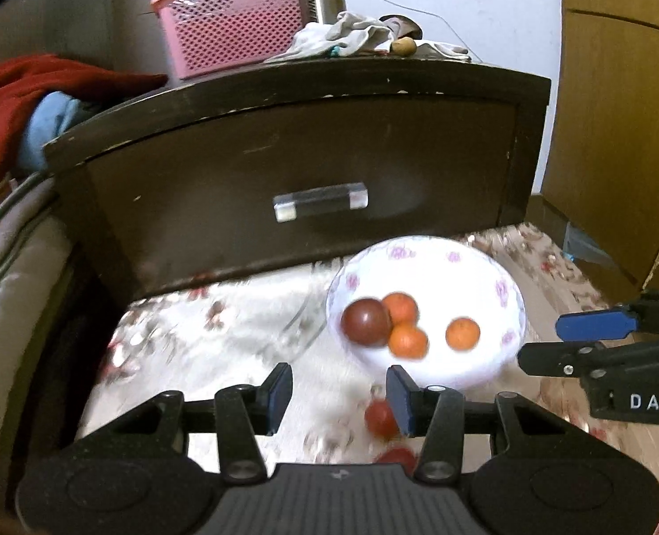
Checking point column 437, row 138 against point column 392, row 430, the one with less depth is point column 392, row 430.
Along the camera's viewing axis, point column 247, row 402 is 9.9 cm out.
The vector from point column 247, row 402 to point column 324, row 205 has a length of 23.7 cm.
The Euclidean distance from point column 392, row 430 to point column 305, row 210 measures 20.8 cm.
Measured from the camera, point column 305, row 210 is 31.2 cm away.
